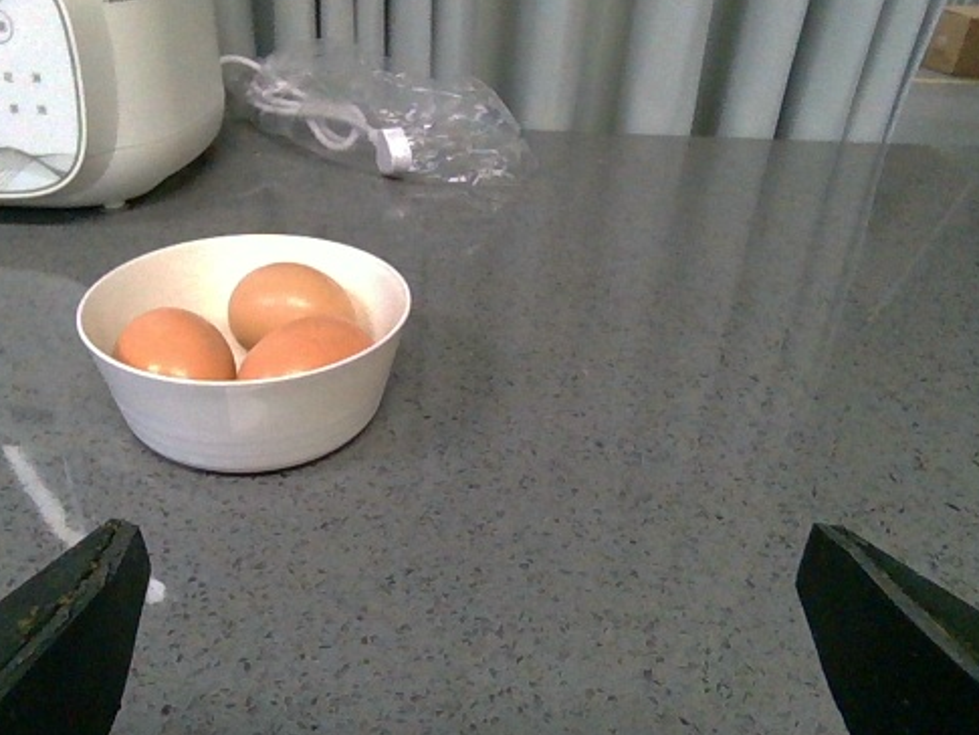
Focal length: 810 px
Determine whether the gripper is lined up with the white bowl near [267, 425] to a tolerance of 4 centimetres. No.
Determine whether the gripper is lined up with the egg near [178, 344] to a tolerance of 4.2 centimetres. No.
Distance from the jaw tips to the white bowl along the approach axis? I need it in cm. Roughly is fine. 14
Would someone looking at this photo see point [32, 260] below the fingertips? No.
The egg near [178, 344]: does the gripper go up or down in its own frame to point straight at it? down
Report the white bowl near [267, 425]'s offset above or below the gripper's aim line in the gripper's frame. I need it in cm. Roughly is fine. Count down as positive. 8
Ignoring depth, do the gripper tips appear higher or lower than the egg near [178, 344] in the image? Lower.
